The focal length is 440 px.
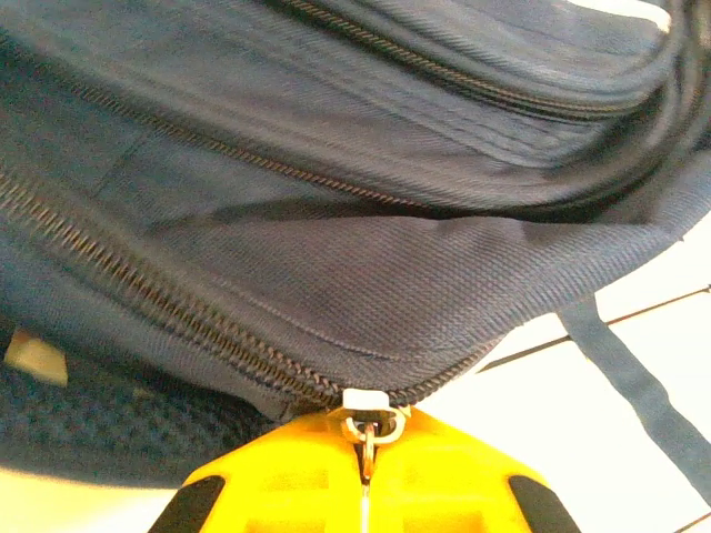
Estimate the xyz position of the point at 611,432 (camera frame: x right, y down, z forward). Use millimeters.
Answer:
(126, 80, 212)

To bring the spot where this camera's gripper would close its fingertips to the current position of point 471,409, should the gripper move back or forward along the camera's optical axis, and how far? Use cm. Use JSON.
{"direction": "forward", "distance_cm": 10.5}

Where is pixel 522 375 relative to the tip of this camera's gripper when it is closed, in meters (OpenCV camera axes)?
(0.080, 0.017, 0.116)

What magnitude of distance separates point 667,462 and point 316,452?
0.224 m

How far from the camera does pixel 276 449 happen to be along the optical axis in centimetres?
7.2

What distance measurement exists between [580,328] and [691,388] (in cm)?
7.0

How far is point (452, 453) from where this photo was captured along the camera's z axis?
71mm

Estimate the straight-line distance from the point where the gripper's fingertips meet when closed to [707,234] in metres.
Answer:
0.273

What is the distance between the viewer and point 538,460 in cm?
20.0

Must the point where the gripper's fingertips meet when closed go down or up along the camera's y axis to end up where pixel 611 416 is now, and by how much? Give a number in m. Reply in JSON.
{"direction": "down", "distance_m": 0.039}

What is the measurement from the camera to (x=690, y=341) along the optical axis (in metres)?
0.237

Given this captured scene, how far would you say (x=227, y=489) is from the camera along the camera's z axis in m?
0.061

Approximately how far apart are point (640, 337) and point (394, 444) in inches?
8.43

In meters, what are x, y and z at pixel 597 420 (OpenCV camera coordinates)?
(0.119, 0.074, 0.212)

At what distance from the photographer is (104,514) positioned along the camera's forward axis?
0.155 m

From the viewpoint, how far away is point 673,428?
22.0 cm

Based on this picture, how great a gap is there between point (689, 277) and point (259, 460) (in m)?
0.276

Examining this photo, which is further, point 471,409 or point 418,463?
point 471,409

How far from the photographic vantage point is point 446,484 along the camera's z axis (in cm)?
6.1

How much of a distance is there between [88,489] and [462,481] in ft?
0.501

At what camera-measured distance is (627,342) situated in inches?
8.97

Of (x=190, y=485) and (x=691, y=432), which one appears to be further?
(x=691, y=432)

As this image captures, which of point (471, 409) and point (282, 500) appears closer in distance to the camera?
point (282, 500)

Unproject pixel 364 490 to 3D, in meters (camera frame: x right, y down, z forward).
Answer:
(0.002, 0.031, 0.062)

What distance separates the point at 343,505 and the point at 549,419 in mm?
181
